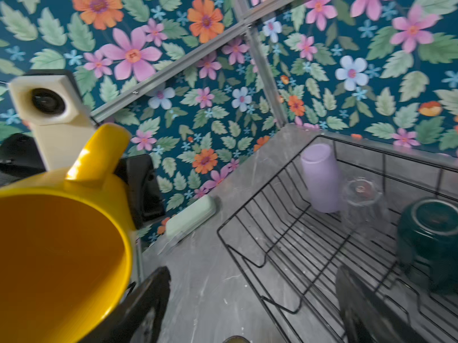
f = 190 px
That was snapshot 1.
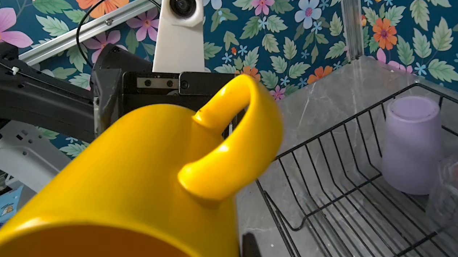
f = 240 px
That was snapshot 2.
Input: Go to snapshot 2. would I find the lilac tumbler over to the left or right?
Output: right
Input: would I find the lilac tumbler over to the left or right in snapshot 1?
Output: right
